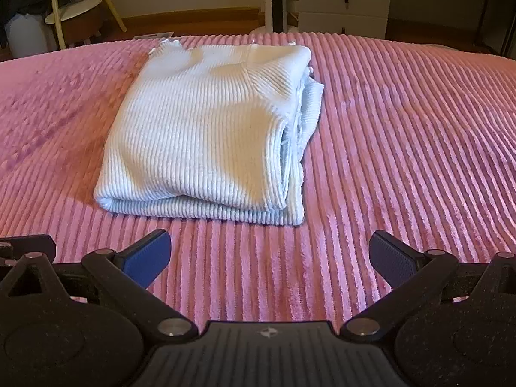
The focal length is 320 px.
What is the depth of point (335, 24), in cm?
131.4
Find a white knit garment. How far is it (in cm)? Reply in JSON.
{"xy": [213, 128], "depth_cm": 27.7}
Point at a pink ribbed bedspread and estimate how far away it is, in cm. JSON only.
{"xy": [470, 155], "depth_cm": 30.4}
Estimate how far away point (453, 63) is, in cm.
43.5
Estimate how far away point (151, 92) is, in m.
0.307
